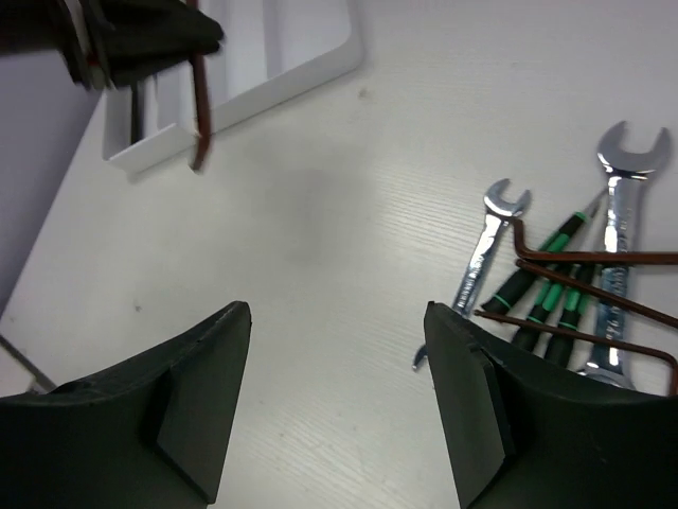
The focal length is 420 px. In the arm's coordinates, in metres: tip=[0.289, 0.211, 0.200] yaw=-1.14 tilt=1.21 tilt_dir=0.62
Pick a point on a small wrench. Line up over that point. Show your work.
Small wrench: pixel (500, 211)
Where the gripper would land: (452, 350)
Offset right in the image ~ 0.047 m
Offset up in the image ~ 0.104 m
Image right, in the arm's axes = (cos(yaw), sin(yaw)) = (cos(-1.14), sin(-1.14)) = (0.418, -0.909)
Image up, in the arm's axes = (-sin(yaw), cos(yaw)) = (0.909, 0.418)
Move = offset right * image right + offset up * image up = 0.047 * (0.418, -0.909) + 0.104 * (0.909, 0.418) = (0.114, 0.001) m
Target = tip + move = (0.289, 0.211) + (0.114, 0.001) = (0.403, 0.212) m
Length of the move = sqrt(0.114**2 + 0.001**2) = 0.114 m
Lined up to begin with (within 0.02 m)? 0.114 >= 0.02, so no
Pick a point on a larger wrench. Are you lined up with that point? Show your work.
Larger wrench: pixel (627, 170)
Where the gripper would land: (452, 350)
Offset right in the image ~ 0.133 m
Offset up in the image ~ 0.117 m
Image right, in the arm's axes = (cos(yaw), sin(yaw)) = (cos(-1.14), sin(-1.14)) = (0.418, -0.909)
Image up, in the arm's axes = (-sin(yaw), cos(yaw)) = (0.909, 0.418)
Move = offset right * image right + offset up * image up = 0.133 * (0.418, -0.909) + 0.117 * (0.909, 0.418) = (0.162, -0.072) m
Target = tip + move = (0.289, 0.211) + (0.162, -0.072) = (0.451, 0.139) m
Length of the move = sqrt(0.162**2 + (-0.072)**2) = 0.177 m
Lined up (within 0.02 m)? 0.177 >= 0.02, so no
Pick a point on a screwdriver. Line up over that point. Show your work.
Screwdriver: pixel (521, 280)
Where the gripper would land: (452, 350)
Offset right in the image ~ 0.055 m
Offset up in the image ~ 0.045 m
Image right, in the arm's axes = (cos(yaw), sin(yaw)) = (cos(-1.14), sin(-1.14)) = (0.418, -0.909)
Image up, in the arm's axes = (-sin(yaw), cos(yaw)) = (0.909, 0.418)
Move = offset right * image right + offset up * image up = 0.055 * (0.418, -0.909) + 0.045 * (0.909, 0.418) = (0.064, -0.031) m
Target = tip + move = (0.289, 0.211) + (0.064, -0.031) = (0.353, 0.180) m
Length of the move = sqrt(0.064**2 + (-0.031)**2) = 0.071 m
Lined up to begin with (within 0.02 m)? 0.071 >= 0.02, so no
